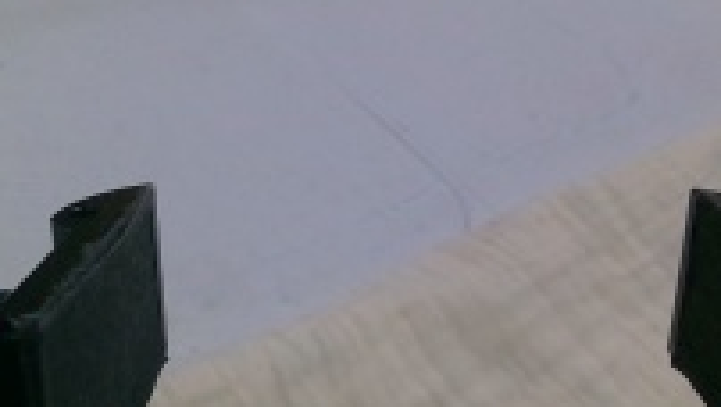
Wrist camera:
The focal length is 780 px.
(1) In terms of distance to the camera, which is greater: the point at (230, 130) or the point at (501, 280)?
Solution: point at (230, 130)
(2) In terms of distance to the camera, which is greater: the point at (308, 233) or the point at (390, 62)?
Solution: point at (390, 62)
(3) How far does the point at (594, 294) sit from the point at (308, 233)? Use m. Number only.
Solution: 0.084
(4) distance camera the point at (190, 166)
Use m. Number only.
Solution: 0.236
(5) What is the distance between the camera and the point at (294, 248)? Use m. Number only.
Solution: 0.220
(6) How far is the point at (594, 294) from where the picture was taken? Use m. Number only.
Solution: 0.224
